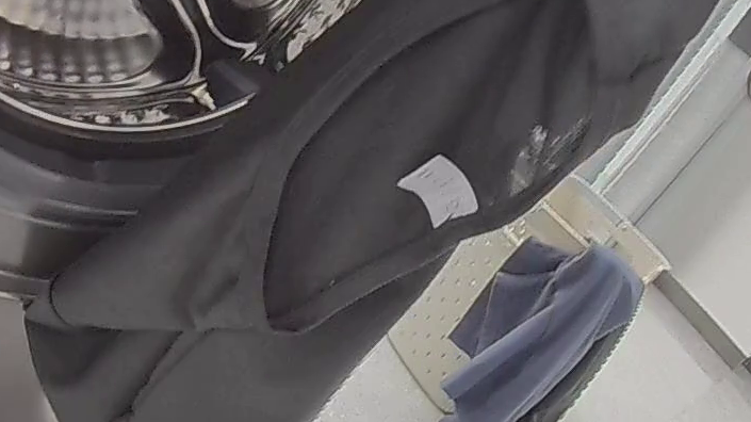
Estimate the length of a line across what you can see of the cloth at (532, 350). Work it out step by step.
True span: about 15.8 cm
Endpoints: (478, 299), (562, 379)
Span in the image = sqrt((562 - 478)^2 + (379 - 299)^2) = 116 px
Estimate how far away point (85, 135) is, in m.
0.338
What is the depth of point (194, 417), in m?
0.319
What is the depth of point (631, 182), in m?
1.993
